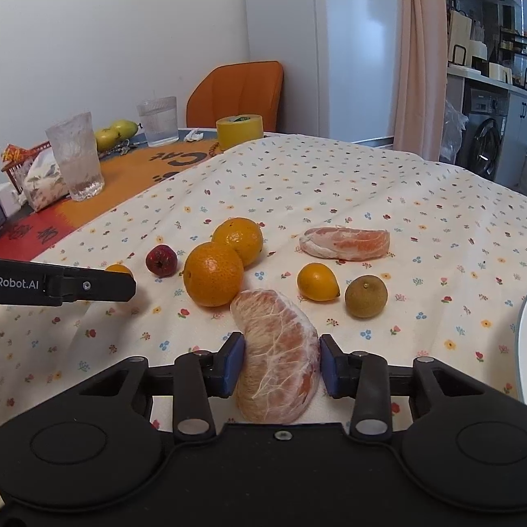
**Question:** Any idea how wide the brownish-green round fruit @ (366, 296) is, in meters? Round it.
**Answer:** Approx. 0.03 meters.

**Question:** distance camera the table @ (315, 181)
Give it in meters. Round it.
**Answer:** Approx. 0.35 meters.

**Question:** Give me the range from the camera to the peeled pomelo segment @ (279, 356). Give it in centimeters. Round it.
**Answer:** Approx. 13 centimeters.

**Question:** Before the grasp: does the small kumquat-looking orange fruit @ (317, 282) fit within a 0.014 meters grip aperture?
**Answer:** No.

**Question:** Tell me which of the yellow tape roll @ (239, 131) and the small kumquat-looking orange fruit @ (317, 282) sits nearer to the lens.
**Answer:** The small kumquat-looking orange fruit.

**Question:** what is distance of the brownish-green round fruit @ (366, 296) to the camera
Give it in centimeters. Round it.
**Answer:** Approx. 18 centimeters.

